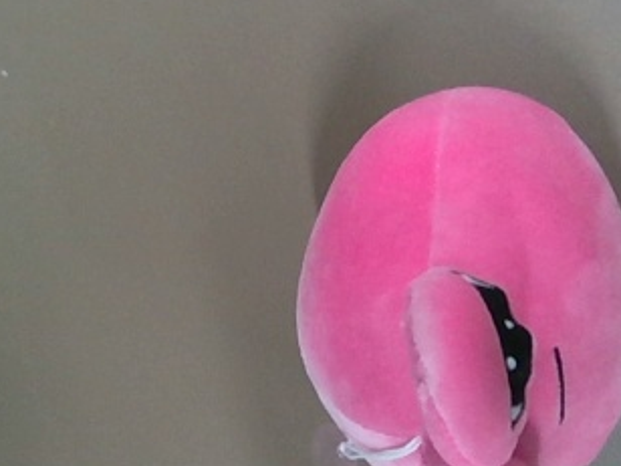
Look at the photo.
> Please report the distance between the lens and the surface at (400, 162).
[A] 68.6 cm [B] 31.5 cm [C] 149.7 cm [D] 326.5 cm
[B] 31.5 cm
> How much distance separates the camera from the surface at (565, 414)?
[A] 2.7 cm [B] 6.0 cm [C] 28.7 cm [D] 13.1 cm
[C] 28.7 cm
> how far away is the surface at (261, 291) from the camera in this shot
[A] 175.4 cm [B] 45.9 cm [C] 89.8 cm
[B] 45.9 cm
